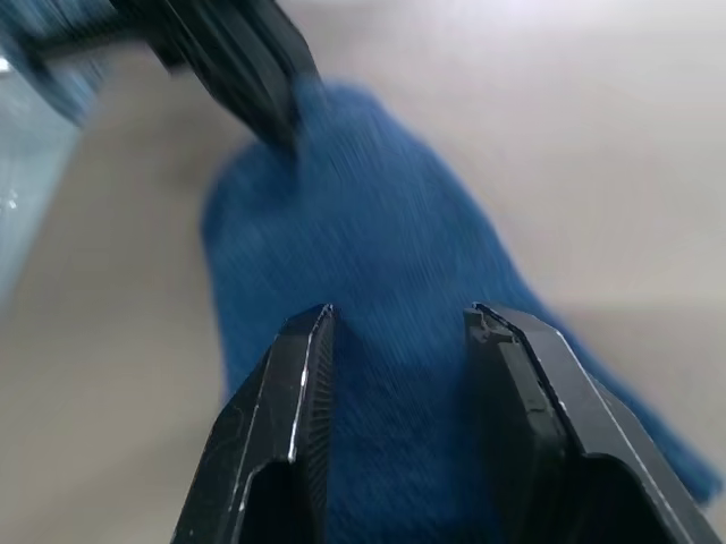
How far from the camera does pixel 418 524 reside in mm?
80

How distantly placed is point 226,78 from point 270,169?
1.30 inches

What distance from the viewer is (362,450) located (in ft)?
0.291

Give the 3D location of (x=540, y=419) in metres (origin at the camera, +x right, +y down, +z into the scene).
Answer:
(0.025, 0.020, 0.060)

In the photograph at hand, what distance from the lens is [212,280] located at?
133mm

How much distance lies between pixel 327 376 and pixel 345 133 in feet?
0.215

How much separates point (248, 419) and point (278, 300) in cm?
4.5

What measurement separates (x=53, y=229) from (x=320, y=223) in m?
0.108

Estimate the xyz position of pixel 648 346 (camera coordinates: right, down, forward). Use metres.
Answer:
(0.075, 0.019, 0.113)

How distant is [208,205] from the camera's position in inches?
5.86

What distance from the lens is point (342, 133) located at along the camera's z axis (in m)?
0.117

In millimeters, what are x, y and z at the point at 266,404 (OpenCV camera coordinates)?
(-13, 19, 65)

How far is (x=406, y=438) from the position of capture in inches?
3.48

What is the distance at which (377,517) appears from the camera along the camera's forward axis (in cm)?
8.2

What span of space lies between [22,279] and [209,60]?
9.4 cm

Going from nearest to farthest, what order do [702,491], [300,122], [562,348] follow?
[562,348] < [702,491] < [300,122]

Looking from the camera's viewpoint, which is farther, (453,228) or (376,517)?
(453,228)

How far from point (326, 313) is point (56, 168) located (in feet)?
0.475

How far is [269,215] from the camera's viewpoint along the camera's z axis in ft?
0.383

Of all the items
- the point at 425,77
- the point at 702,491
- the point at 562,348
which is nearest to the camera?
the point at 562,348

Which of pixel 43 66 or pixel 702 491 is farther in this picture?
pixel 43 66

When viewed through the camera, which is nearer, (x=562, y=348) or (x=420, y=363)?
(x=562, y=348)

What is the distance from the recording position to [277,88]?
0.136 m
